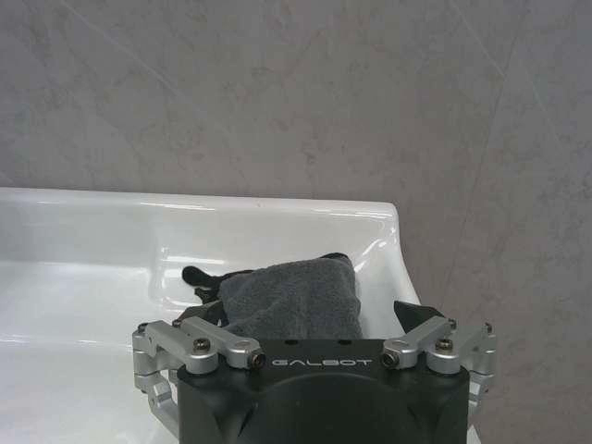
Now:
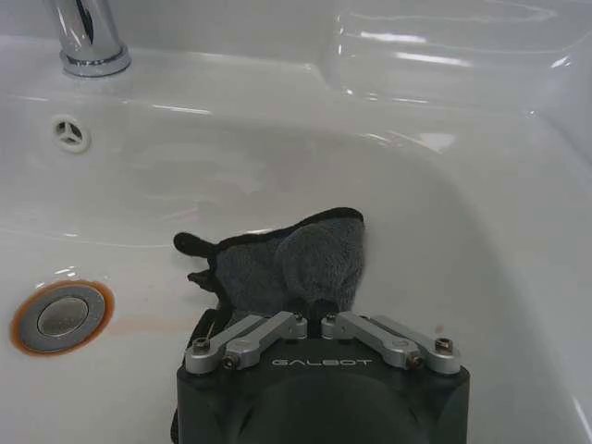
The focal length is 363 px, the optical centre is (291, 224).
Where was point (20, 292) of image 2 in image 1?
out of view
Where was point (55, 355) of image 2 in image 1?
out of view
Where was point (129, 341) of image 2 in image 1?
out of view
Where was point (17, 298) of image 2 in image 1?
out of view
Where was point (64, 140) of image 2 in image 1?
out of view
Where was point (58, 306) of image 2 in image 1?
out of view
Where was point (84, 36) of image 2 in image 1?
out of view
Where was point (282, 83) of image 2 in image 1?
[114, 291]
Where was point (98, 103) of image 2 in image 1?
out of view
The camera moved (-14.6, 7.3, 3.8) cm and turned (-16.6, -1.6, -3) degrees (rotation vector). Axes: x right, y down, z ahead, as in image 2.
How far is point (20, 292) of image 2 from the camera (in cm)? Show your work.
Same point in image 1: out of view, so can't triangulate
Estimated depth ≈ 29.0 cm
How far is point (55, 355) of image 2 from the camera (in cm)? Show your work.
Same point in image 1: out of view, so can't triangulate
Estimated depth ≈ 26.9 cm
